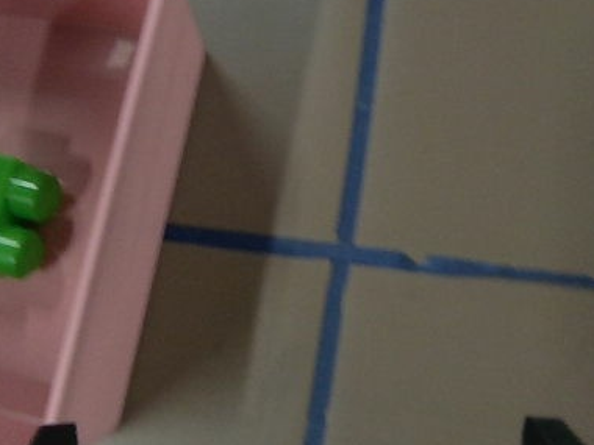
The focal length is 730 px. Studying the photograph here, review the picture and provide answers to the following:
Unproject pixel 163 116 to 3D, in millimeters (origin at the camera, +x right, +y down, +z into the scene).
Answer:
(-64, -51, 340)

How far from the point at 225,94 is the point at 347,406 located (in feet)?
0.572

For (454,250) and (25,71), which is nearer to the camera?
(454,250)

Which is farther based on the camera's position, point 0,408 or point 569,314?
point 0,408

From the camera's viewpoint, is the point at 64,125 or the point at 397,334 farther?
the point at 64,125

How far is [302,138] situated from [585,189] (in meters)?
0.141

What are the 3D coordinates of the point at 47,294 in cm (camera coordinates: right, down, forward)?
(-13.5, 3.9, 38.8)

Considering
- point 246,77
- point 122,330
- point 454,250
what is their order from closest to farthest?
point 122,330
point 454,250
point 246,77

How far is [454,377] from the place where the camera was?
14.14 inches

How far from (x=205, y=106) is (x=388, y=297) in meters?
0.141

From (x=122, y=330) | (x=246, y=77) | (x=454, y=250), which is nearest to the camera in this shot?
(x=122, y=330)

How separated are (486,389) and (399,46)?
0.584ft

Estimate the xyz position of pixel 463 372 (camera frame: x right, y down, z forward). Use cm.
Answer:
(7.9, 7.1, 35.9)

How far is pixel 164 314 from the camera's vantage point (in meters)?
0.380

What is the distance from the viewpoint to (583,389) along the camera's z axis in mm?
352

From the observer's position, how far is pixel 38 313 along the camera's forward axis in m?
0.387

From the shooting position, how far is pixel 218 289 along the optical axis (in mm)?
379

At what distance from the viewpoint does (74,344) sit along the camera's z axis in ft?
0.910

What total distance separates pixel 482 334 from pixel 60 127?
250 millimetres

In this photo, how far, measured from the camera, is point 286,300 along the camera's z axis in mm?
374

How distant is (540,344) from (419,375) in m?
0.058

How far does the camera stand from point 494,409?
35.5 cm

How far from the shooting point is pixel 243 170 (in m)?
0.386
